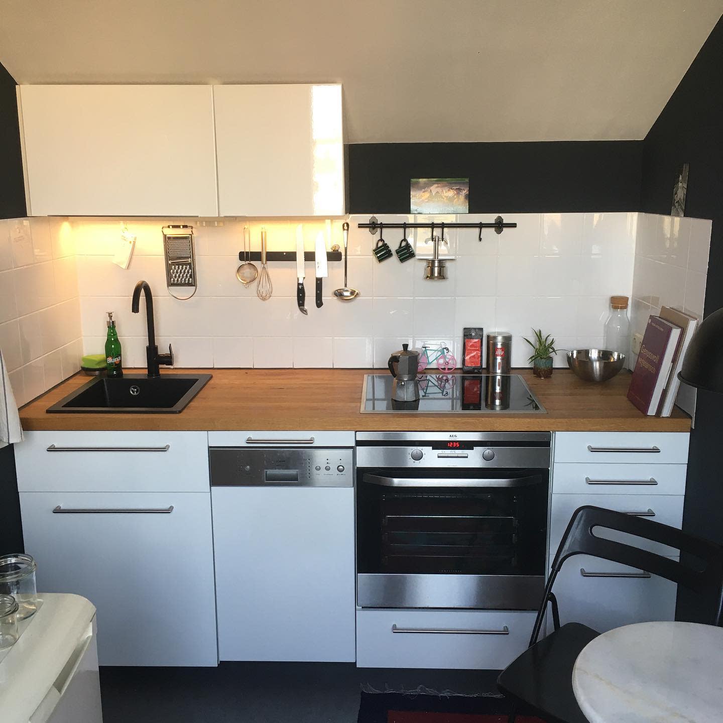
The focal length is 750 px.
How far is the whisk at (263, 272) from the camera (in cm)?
313.9
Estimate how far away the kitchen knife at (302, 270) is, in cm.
303.3
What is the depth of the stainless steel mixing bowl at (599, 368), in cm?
288.3
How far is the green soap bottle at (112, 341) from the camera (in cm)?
308.6
